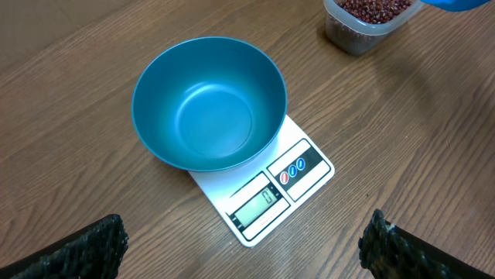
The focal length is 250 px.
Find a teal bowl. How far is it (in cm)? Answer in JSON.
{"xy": [210, 99], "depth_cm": 34.2}
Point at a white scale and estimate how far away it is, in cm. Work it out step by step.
Location: (257, 192)
Edges: (218, 211), (312, 142)
Size in the image = sqrt((312 - 218)^2 + (211 - 142)^2) = 117 px
Physical size ≈ 15.1 cm
Depth = focal length * physical size / size in the image = 250 * 15.1 / 117 = 32.3 cm
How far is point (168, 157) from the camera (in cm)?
27.8
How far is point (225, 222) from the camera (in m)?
0.315
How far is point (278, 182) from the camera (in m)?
0.316
